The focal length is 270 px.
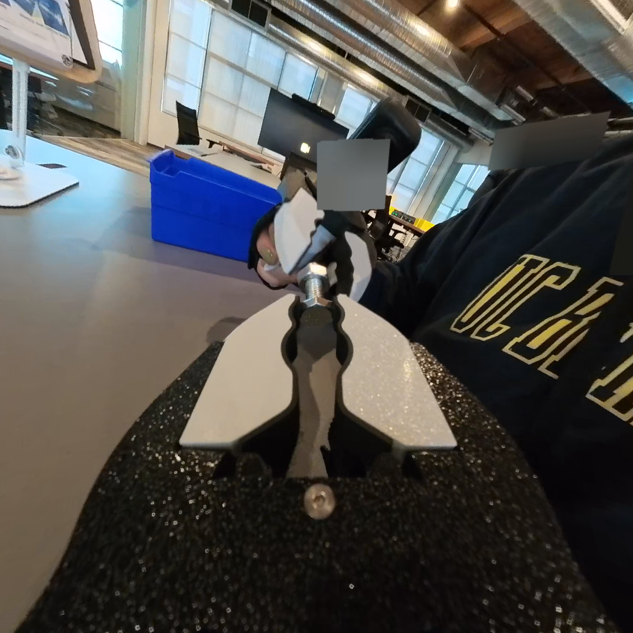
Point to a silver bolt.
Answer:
(313, 286)

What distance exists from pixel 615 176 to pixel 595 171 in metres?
0.020

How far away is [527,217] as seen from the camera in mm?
259

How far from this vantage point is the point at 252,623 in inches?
1.46

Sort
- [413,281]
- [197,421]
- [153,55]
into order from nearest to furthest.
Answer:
[197,421], [413,281], [153,55]

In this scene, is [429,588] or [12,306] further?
[12,306]

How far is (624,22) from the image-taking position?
6.619 feet

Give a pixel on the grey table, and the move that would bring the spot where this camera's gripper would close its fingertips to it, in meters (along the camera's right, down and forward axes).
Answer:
(103, 308), offset (-0.186, 0.002, 0.087)

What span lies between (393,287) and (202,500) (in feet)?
1.285

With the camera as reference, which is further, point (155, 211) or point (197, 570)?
point (155, 211)

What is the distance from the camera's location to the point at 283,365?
0.279 ft

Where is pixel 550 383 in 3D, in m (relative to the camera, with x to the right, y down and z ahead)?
(0.158, 0.046, 0.180)

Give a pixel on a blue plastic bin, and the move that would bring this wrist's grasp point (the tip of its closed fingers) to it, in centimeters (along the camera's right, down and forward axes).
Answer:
(205, 209), offset (-15.4, -13.9, 22.4)

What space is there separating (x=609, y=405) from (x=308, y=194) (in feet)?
0.795

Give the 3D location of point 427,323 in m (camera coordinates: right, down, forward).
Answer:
(0.137, 0.008, 0.330)

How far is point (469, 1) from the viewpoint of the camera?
3020mm

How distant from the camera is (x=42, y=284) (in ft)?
0.748

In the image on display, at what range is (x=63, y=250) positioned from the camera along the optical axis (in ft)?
0.920

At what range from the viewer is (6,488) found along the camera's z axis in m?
0.116

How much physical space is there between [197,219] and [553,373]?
420 millimetres
